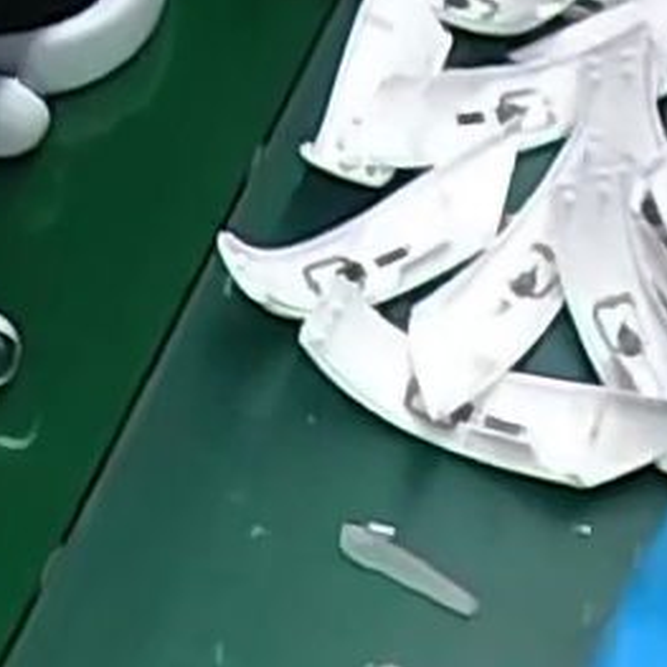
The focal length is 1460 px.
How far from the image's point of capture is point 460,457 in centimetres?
65.9

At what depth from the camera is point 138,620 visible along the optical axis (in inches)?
24.17

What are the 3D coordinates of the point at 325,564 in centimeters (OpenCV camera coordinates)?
(-0.3, 10.0, 63.3)

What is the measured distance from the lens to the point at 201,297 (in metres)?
0.653

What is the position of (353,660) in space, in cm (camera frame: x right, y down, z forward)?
(0.8, 13.7, 61.2)

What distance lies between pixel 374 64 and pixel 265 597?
11.72 inches

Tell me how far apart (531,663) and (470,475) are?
3.47 inches

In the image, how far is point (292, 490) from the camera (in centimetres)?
64.7

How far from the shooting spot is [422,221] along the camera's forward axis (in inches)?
27.83

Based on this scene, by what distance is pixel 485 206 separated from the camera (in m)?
0.709

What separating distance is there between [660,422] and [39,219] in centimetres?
32.8

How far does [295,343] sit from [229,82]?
18.2 centimetres

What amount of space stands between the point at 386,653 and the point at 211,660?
0.073m

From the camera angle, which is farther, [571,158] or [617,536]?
[571,158]

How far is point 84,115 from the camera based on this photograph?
761 millimetres

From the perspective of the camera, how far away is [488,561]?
0.639 meters

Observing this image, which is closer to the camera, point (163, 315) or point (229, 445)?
point (229, 445)

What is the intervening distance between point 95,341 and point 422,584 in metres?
0.234

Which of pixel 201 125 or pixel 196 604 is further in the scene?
pixel 201 125

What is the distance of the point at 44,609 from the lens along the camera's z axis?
60.4 cm

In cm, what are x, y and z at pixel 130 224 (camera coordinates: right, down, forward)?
(-10.5, -5.7, 75.6)
